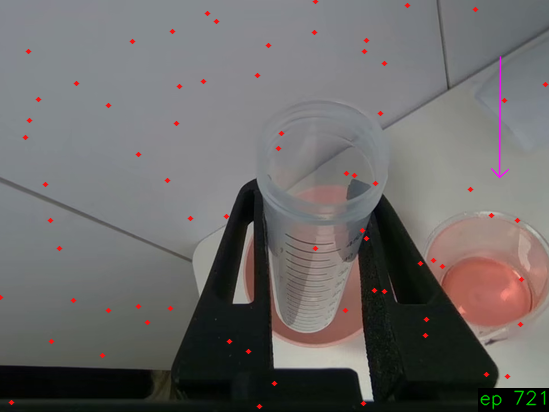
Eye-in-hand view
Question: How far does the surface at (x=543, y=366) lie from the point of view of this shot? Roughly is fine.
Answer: 0.29m.

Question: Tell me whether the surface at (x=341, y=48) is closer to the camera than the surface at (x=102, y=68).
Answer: No.

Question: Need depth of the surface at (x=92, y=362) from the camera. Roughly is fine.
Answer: 0.75m.

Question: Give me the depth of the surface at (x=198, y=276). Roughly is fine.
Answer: 0.49m.

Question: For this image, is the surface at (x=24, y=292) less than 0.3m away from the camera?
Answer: No.

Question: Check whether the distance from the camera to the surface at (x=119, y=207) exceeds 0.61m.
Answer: No.

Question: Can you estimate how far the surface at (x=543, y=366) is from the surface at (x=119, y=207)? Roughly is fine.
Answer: 0.42m.

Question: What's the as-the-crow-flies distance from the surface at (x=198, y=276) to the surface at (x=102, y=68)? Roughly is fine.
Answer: 0.29m.

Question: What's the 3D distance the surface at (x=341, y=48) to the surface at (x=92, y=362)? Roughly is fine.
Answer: 0.76m.

